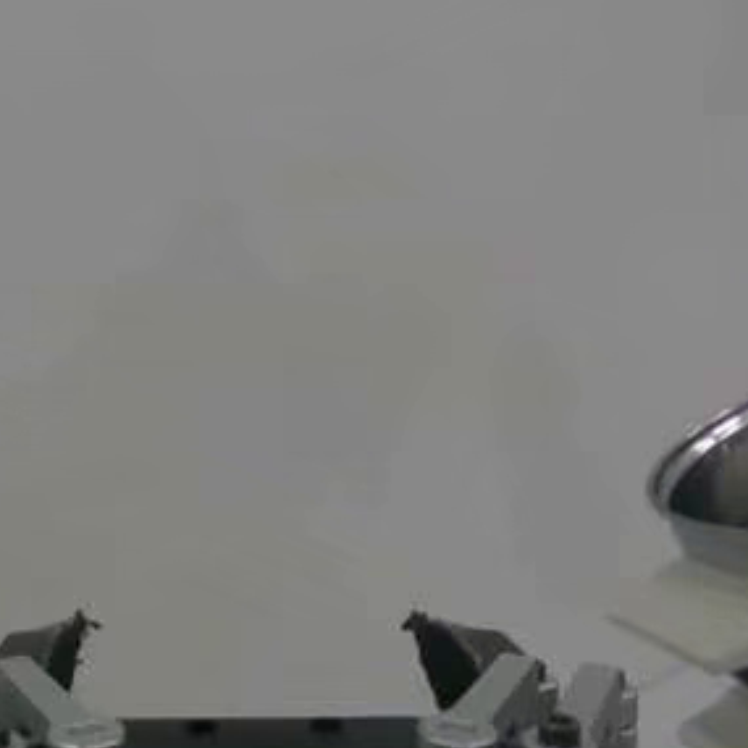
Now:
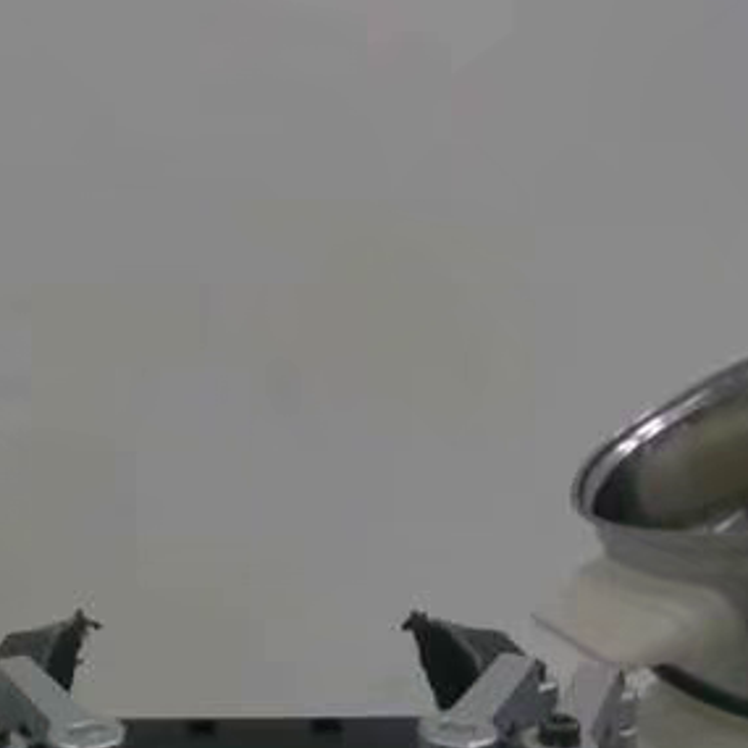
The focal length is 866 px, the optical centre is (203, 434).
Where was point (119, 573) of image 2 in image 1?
[166, 566]
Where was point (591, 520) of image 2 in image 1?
[669, 519]
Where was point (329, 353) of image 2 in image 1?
[383, 348]
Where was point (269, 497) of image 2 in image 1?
[318, 493]
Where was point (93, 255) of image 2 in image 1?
[148, 246]
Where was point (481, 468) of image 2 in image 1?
[535, 469]
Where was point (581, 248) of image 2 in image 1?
[643, 247]
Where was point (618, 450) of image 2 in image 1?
[693, 448]
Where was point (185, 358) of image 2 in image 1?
[237, 351]
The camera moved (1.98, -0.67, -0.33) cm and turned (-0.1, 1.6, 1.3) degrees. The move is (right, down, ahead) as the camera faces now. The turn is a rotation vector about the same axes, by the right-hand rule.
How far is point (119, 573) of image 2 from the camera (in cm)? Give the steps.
Match in image 1: (166, 566)
Lens distortion: small
Corrected for the turn = (166, 566) rotated by (0.1, -1.6, -1.3) degrees = (145, 566)
Parallax in x = 145 - 119 = 26 px
Pixels from centre = 145 - 203 = -58 px
Depth = (focal length * move right - pixels from centre * move ahead) / parallax = (866 * 1.98 - (-58) * (-0.33)) / 26 = (1714.68 - 19.14) / 26 = 1695.54 / 26 = 65.2 cm
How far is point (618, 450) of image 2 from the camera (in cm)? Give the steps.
Match in image 1: (693, 448)
Lens distortion: small
Corrected for the turn = (693, 448) rotated by (0.1, -1.6, -1.3) degrees = (662, 436)
Parallax in x = 662 - 618 = 44 px
Pixels from centre = 662 - 203 = 459 px
Depth = (focal length * move right - pixels from centre * move ahead) / parallax = (866 * 1.98 - 459 * (-0.33)) / 44 = (1714.68 - (-151.47)) / 44 = 1866.15 / 44 = 42.4 cm
